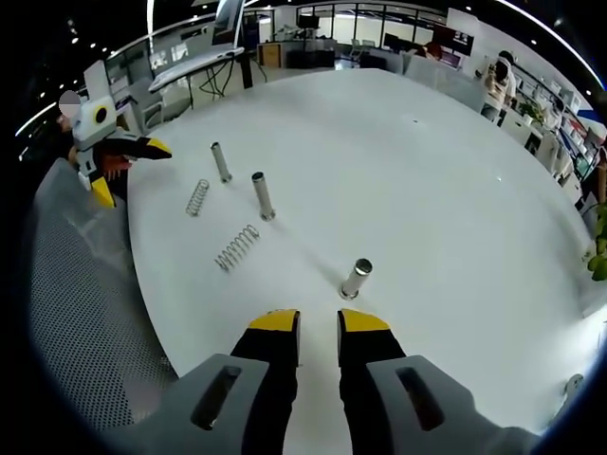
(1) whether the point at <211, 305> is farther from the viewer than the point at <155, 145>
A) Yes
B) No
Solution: B)
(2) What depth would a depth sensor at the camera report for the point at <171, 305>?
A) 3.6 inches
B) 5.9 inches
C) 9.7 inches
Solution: B)
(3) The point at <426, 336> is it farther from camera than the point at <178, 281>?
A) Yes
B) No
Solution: B)
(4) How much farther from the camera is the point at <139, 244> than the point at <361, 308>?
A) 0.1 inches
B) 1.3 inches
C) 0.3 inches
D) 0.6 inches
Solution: B)
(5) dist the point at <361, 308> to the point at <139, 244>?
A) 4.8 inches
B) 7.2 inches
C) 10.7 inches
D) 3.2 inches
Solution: C)
